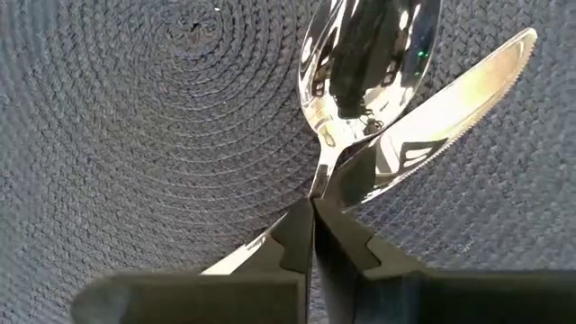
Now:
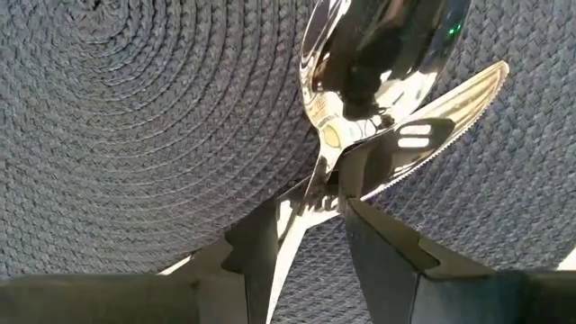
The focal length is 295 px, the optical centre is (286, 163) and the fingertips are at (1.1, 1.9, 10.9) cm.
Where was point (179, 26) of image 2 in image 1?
[265, 50]
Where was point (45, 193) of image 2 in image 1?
[118, 189]
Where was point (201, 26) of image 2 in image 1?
[284, 51]
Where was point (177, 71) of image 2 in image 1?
[257, 89]
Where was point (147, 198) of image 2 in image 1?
[212, 201]
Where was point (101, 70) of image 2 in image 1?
[189, 83]
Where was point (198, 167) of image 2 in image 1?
[264, 176]
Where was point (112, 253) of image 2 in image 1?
[171, 250]
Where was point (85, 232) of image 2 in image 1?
[149, 228]
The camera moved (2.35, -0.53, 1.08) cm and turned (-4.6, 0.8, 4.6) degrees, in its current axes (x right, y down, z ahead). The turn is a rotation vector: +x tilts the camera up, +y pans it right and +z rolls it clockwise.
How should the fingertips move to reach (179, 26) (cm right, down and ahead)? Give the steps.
Same point in image 1: (265, 50)
Lens distortion: small
With the camera's turn undone = (265, 50) rotated by (4.6, -0.8, -4.6) degrees = (250, 24)
Shift in x = 250 − 179 = 71 px
Pixels from centre = 250 − 286 = -36 px
Depth = (focal length × move right − pixels from centre × move ahead) ÷ shift = (295 × 2.35 − (-36) × 1.08) ÷ 71 = (693.25 − (-38.88)) ÷ 71 = 732.13 ÷ 71 = 10.3 cm
Right of the camera = (x − centre x) × depth ÷ focal length = (179 − 286) × 10.3 ÷ 295 = -3.7 cm
Down from the camera = (y − centre y) × depth ÷ focal length = (26 − 163) × 10.3 ÷ 295 = -4.8 cm
From the fingertips = (right, down, depth) − fingertips = (-3.7, -4.8, 10.3) − (1.1, 1.9, 10.9) = (-4.8, -6.7, -0.6) cm
If I closed now, would that point be between the fingertips? no
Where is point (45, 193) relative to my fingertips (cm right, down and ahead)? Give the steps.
Same point in image 1: (118, 189)
Lens distortion: small
With the camera's turn undone = (118, 189) rotated by (4.6, -0.8, -4.6) degrees = (115, 179)
Shift in x = 115 − 45 = 70 px
Pixels from centre = 115 − 286 = -171 px
Depth = (focal length × move right − pixels from centre × move ahead) ÷ shift = (295 × 2.35 − (-171) × 1.08) ÷ 70 = (693.25 − (-184.68)) ÷ 70 = 877.93 ÷ 70 = 12.5 cm
Right of the camera ≈ -10.4 cm
Down from the camera ≈ 1.3 cm
From the fingertips = (right, down, depth) − fingertips = (-10.4, 1.3, 12.5) − (1.1, 1.9, 10.9) = (-11.5, -0.6, 1.6) cm
If I closed now, would that point be between the fingertips? no
